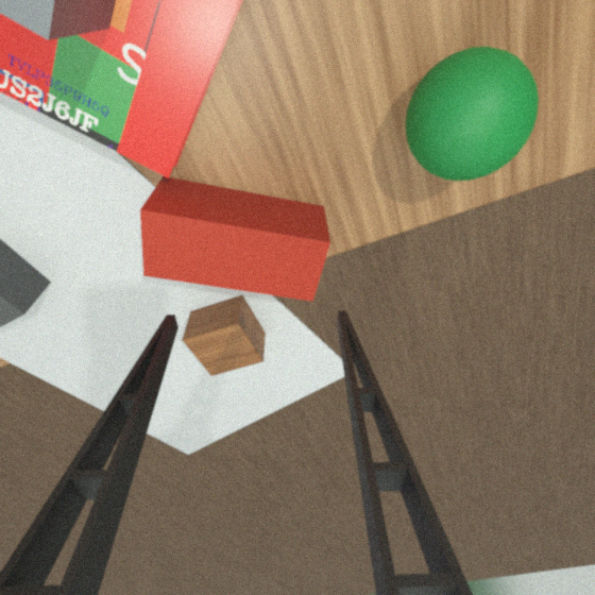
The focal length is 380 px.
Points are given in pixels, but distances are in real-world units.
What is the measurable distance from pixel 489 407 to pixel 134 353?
1.85 metres

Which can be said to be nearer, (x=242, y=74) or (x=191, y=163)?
(x=242, y=74)

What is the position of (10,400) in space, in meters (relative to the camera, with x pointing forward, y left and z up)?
(1.663, 1.266, -0.452)

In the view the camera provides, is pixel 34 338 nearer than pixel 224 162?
No

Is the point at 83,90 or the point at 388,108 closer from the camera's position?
the point at 83,90

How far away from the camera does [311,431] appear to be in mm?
1868

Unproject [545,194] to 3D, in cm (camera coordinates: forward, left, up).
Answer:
(110.9, -72.9, 30.1)

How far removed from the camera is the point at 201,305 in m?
0.28

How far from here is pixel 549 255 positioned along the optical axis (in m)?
1.24

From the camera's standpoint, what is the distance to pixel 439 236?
46.82 inches

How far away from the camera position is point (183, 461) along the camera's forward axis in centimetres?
202.3

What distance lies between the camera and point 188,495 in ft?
7.46

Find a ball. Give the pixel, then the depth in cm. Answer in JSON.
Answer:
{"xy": [472, 114], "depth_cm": 15.4}

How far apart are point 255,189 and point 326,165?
4.5 centimetres

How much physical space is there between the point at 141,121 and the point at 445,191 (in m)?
0.17

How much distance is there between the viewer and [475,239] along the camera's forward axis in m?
1.20

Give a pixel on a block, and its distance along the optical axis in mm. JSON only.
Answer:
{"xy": [233, 239], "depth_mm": 197}

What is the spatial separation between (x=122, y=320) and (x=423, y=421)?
71.13 inches

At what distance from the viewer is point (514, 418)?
1.83 meters
